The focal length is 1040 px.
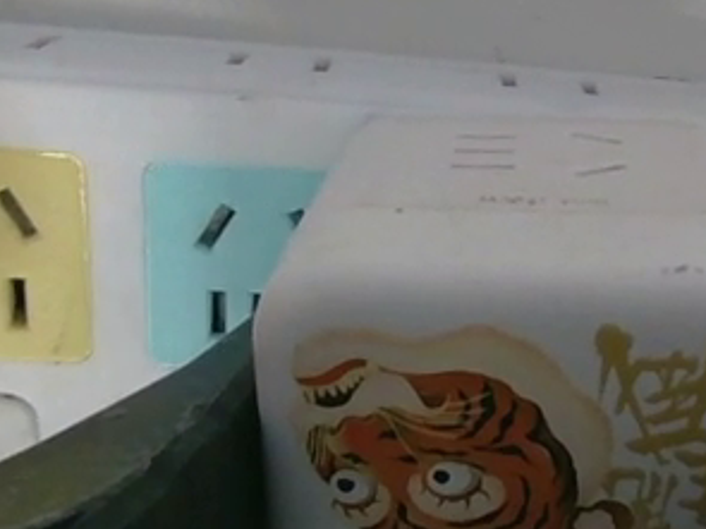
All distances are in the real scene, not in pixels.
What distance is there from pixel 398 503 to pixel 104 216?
0.086 m

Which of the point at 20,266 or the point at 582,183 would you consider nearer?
the point at 582,183

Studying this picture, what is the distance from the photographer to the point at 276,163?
164mm

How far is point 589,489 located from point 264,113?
0.084 m

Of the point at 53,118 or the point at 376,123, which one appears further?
the point at 53,118

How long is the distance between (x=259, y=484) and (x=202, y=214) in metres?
0.071

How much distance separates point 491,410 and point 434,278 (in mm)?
14

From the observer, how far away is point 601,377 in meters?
0.096

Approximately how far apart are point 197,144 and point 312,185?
0.72 inches

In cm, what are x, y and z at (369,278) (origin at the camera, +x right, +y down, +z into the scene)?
(0.2, 0.1, 9.7)

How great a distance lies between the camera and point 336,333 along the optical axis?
9.8 centimetres

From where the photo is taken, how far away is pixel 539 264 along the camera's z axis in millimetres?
95

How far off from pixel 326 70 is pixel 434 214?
0.234 feet

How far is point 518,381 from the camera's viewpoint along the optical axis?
0.097 m

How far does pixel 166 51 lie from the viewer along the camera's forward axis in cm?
17.4

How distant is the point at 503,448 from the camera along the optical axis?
0.100 meters

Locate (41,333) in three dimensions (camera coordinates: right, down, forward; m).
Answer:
(-0.049, 0.011, 0.180)

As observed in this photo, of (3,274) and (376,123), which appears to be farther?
(3,274)

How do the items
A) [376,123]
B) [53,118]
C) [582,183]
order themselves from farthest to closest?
[53,118] → [376,123] → [582,183]

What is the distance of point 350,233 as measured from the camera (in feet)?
0.335

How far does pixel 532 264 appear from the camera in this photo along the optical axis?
0.312 ft

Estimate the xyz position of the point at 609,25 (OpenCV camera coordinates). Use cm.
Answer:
(4.4, -4.1, 17.0)

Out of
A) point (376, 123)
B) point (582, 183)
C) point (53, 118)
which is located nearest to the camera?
point (582, 183)
